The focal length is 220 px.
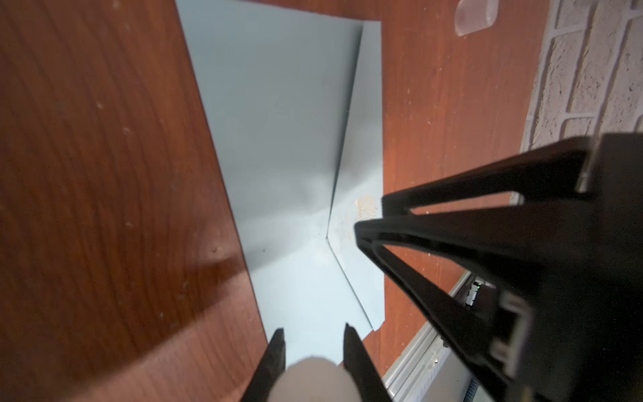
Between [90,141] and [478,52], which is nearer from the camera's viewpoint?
[90,141]

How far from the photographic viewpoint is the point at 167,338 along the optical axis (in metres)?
0.095

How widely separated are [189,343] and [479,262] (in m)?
0.117

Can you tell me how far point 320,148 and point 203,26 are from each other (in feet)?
0.231

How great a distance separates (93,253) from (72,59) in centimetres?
5.4

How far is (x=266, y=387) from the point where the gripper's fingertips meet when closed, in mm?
32

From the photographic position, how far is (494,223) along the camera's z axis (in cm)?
6.3

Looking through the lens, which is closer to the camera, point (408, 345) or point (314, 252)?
point (314, 252)

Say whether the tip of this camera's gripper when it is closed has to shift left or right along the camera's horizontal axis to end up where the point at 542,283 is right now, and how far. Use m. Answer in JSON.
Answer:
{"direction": "right", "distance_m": 0.052}

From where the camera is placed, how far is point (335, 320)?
0.170m

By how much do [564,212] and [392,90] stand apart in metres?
0.134

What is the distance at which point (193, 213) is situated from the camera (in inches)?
3.63

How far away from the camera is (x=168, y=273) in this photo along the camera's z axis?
9.0cm

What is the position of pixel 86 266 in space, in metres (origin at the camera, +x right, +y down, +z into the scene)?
(-0.075, 0.017, 0.074)

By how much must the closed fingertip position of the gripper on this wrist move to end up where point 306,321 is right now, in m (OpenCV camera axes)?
(-0.005, 0.018, 0.055)

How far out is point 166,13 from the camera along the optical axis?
7.5 cm

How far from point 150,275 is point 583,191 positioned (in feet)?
0.514

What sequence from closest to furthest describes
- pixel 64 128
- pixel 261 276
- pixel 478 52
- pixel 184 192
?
pixel 64 128
pixel 184 192
pixel 261 276
pixel 478 52

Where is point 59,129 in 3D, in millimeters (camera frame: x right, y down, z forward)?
(-73, -22, 65)

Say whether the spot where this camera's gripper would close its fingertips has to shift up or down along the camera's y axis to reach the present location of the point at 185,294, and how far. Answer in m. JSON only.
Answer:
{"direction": "up", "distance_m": 0.017}

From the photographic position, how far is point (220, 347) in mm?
112

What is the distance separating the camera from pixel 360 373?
0.069 m

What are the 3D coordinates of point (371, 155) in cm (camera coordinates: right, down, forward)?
(3.9, -3.6, 15.9)

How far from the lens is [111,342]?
0.271 ft

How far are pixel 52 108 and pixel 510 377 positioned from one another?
0.498 ft

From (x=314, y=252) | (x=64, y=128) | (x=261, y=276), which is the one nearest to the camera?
(x=64, y=128)

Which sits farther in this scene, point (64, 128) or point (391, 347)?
point (391, 347)
